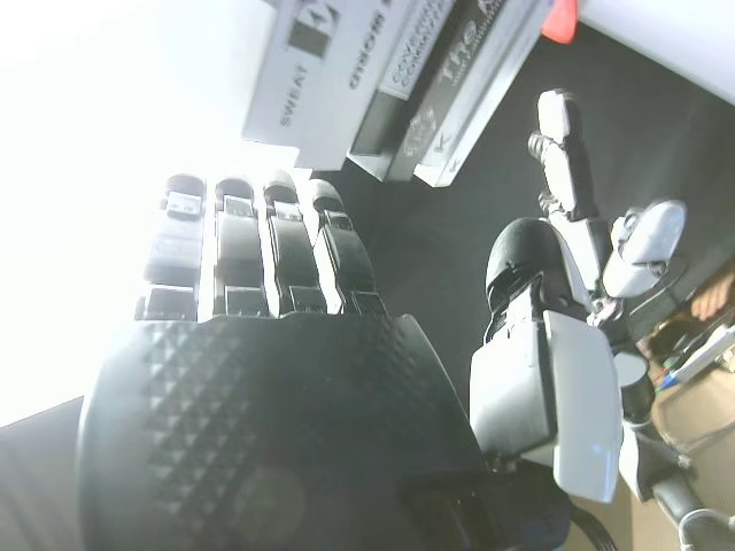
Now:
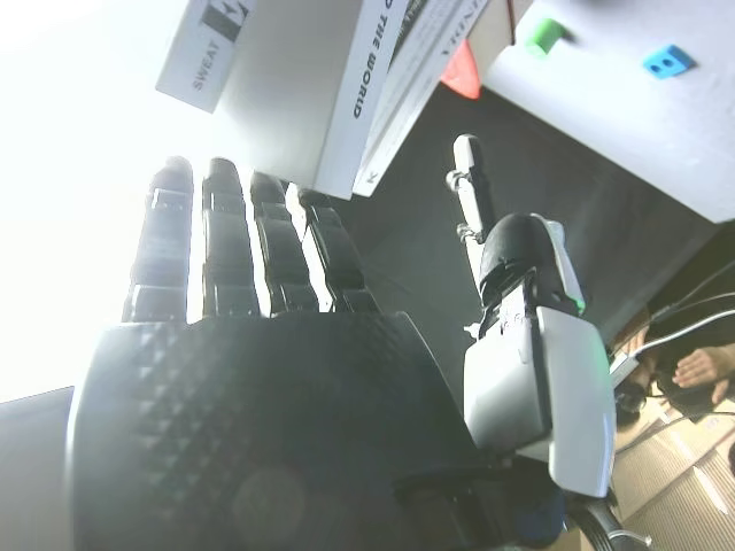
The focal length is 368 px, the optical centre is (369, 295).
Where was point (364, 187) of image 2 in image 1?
[445, 177]
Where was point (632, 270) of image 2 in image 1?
[723, 213]
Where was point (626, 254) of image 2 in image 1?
[717, 195]
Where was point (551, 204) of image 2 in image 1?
[631, 143]
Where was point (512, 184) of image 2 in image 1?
[585, 122]
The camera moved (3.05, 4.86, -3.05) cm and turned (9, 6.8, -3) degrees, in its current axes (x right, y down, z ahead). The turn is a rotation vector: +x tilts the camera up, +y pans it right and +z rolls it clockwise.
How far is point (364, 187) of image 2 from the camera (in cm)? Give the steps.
In image 1: (445, 177)
Lens distortion: small
Corrected for the turn = (445, 177) rotated by (-9, -6.8, 3) degrees = (403, 242)
Disparity in y = 242 - 187 = 55 px
Pixels from centre = 242 - 295 = -53 px
Depth = (focal length * move down - pixels from centre * move ahead) / disparity = (368 * 4.86 - (-53) * (-3.05)) / 55 = (1788.48 - 161.65) / 55 = 1626.83 / 55 = 29.6 cm
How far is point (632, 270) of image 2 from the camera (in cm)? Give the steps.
In image 1: (723, 213)
Lens distortion: too large to triangulate
Estimated depth ≈ 88.9 cm
